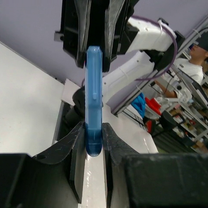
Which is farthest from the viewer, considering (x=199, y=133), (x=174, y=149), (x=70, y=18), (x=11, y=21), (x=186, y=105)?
(x=199, y=133)

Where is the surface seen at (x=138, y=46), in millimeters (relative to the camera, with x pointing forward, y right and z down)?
(375, 75, -127)

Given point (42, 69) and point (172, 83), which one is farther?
point (172, 83)

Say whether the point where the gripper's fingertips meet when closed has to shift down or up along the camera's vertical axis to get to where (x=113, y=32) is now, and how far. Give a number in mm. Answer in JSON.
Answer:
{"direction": "up", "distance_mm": 76}

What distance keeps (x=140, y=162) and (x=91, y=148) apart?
0.303 feet

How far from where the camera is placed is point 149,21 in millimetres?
393

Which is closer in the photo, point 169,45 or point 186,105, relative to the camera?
point 169,45

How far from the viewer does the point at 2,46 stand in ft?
2.021

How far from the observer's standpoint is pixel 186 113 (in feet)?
14.602

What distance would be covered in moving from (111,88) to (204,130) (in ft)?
17.250

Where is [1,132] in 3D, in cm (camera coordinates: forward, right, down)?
(36.8, -22.7, 6.4)

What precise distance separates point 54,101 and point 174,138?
4.696 metres

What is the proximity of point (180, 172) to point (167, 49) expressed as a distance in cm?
49.6

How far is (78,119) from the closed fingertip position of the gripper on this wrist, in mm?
377

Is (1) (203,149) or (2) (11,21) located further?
(1) (203,149)

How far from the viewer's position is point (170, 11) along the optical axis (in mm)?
670

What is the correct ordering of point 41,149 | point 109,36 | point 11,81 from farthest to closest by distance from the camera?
point 11,81 > point 41,149 > point 109,36

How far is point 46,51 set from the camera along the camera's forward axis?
0.713 meters

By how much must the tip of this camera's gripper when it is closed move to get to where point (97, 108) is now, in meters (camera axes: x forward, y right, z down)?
(-0.025, 0.004, -0.015)

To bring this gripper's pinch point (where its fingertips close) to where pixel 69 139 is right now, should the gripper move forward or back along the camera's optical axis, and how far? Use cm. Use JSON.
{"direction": "back", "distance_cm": 4.9}

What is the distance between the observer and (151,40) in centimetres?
40.1

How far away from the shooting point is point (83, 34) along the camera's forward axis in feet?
0.418

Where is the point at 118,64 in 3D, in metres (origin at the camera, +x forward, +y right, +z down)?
(0.773, 0.063, -0.182)

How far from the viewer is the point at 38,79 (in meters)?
0.625

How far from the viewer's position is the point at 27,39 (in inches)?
26.85

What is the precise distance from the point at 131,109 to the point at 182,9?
0.640 meters

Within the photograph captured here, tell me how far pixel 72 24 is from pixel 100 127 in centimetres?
11.7
